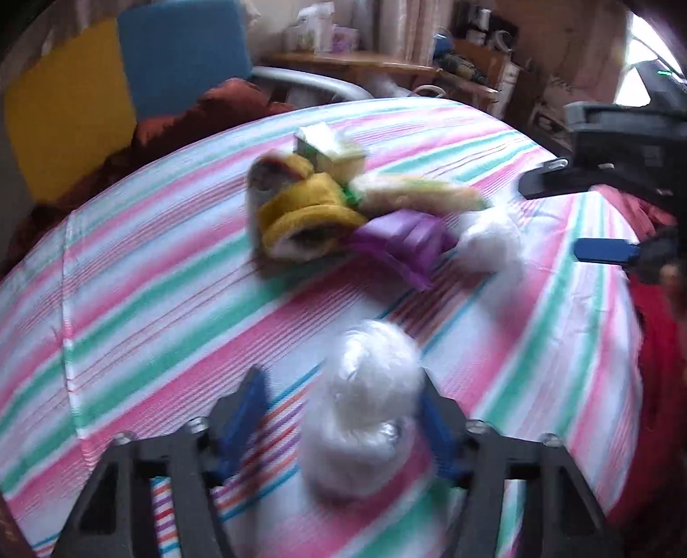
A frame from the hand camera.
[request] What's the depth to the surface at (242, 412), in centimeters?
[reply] 7.9 cm
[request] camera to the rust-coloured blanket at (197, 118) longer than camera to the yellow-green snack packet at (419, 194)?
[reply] Yep
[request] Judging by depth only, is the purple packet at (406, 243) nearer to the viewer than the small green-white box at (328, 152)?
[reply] Yep
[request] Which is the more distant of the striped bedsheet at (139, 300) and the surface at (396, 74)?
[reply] The surface at (396, 74)
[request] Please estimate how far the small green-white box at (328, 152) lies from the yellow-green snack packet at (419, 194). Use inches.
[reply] 3.2 in
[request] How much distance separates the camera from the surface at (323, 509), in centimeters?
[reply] 8.3 cm
